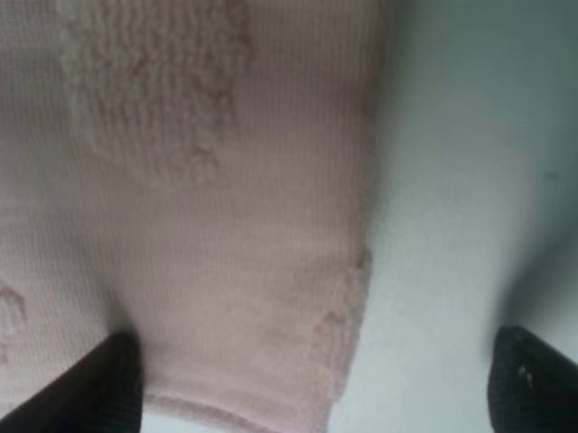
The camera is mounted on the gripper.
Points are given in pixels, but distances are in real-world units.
**Question:** Compute the norm of the vector from the spot at (435,45) to the spot at (503,340). Reply in plain English.
**Answer:** Looks like 5.5 cm.

**Question:** What's the camera depth reading for the spot at (531,312)? Reply in plain English.
**Answer:** Its depth is about 11.4 cm.

**Question:** Could you estimate how far the spot at (145,317) is from the camera? Reply in plain English.
**Answer:** Roughly 11.1 cm.

